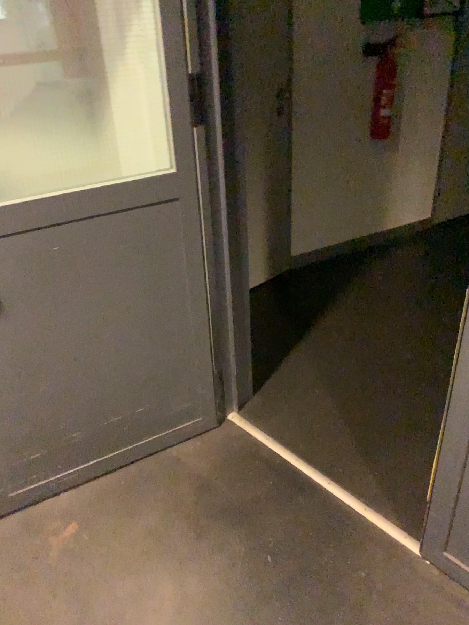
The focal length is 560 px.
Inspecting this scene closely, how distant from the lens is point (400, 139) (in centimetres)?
335

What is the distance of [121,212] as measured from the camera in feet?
5.26

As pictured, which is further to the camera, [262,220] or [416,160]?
[416,160]

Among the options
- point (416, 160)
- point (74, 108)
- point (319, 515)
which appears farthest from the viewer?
point (416, 160)

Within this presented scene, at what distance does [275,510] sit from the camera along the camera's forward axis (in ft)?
6.03

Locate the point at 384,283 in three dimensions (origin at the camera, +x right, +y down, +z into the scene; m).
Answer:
(0.84, -0.16, 3.12)

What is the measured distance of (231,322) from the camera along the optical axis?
2.09 metres

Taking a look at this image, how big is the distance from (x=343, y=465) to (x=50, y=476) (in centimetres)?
101

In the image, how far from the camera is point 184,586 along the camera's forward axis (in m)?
1.63

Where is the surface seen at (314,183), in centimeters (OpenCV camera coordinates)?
(46, -73, 317)

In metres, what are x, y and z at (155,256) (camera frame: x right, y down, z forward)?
(-0.25, -0.17, 1.72)

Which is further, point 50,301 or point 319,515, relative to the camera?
point 319,515

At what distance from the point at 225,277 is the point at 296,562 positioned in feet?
3.11

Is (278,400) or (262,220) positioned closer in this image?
(278,400)

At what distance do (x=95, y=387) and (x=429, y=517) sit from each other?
42.6 inches

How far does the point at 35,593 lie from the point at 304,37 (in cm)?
261

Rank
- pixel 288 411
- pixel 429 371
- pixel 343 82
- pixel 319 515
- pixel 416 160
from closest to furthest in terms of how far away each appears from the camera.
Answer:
pixel 319 515
pixel 288 411
pixel 429 371
pixel 343 82
pixel 416 160

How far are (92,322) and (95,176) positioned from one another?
1.47 ft

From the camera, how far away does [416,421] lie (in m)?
2.14

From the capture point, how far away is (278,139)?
2898mm

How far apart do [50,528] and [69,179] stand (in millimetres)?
1129

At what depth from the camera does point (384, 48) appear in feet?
9.86

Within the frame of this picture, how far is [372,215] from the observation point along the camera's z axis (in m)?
3.52
